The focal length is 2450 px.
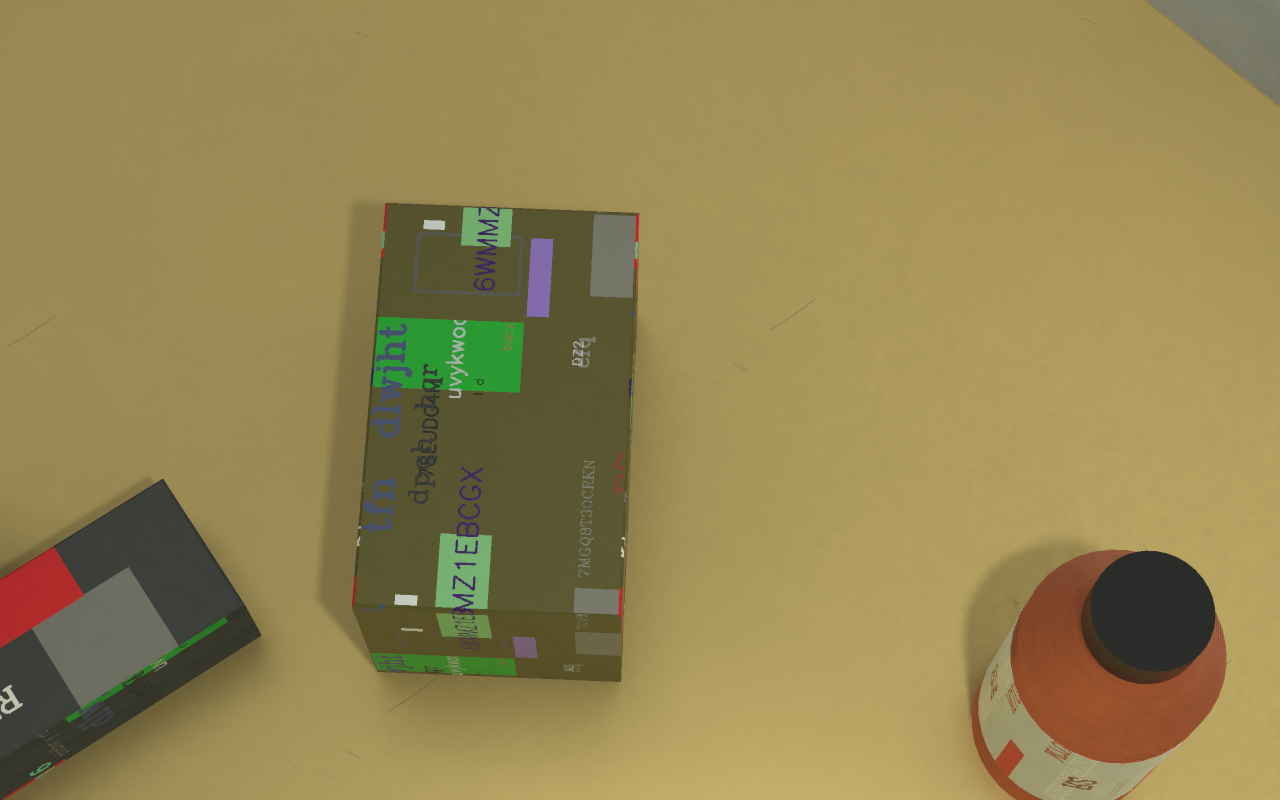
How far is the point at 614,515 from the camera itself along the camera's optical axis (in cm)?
65.1

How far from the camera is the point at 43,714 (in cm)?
67.0

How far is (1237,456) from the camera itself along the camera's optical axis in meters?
0.736

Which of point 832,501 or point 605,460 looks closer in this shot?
point 605,460

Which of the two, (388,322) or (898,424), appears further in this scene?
(898,424)

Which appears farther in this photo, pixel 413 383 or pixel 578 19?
pixel 578 19

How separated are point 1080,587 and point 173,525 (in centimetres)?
25.3

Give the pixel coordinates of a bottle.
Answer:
(1100, 677)

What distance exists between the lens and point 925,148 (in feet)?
2.525

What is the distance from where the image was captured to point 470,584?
2.114 ft

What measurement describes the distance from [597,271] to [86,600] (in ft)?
0.553

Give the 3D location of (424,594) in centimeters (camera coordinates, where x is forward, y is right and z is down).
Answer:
(64.3, -5.6, 5.1)

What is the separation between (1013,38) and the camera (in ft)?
2.569

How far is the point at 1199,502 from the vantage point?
0.731 meters

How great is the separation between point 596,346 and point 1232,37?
1.100 ft

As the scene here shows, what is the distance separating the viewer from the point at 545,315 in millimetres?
670

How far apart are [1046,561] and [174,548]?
25.3 cm

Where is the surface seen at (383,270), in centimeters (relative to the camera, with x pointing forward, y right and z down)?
(67.5, -7.1, -3.6)
